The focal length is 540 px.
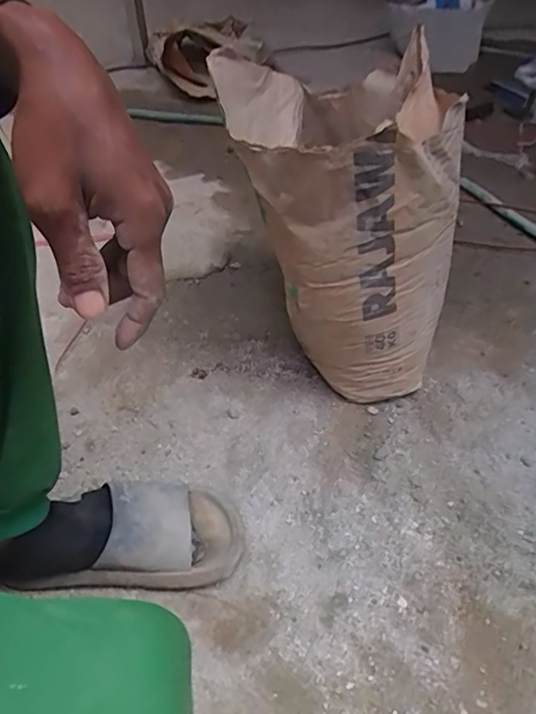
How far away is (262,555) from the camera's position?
2.021 ft

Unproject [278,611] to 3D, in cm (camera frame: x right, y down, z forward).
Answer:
(1.2, 27.5, 57.9)

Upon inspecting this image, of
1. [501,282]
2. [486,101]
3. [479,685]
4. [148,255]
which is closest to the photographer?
[148,255]

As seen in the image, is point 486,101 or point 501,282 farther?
point 486,101

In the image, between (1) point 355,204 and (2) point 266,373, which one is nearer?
(1) point 355,204

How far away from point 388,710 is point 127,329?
1.489ft

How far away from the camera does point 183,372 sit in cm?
80.8

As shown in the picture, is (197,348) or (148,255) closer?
(148,255)

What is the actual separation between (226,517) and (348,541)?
0.149 m

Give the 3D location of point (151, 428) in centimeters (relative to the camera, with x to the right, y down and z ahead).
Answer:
(-16.0, 9.8, 73.6)

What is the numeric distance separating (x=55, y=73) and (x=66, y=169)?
0.050 m

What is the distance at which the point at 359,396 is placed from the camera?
0.762m

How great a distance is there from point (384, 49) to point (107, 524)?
1.534 meters

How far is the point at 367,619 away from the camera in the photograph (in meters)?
0.578

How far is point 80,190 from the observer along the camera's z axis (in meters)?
0.293

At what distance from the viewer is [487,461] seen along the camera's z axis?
71.7 cm

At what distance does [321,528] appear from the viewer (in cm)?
64.5

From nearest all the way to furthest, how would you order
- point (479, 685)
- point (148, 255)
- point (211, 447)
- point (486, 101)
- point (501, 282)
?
point (148, 255) < point (479, 685) < point (211, 447) < point (501, 282) < point (486, 101)

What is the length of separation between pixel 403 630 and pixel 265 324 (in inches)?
18.64

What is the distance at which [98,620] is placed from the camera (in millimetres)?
348

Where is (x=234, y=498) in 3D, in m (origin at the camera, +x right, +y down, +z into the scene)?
(-0.042, 0.176, 0.665)

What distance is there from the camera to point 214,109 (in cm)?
138.5

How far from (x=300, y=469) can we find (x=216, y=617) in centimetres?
20.6
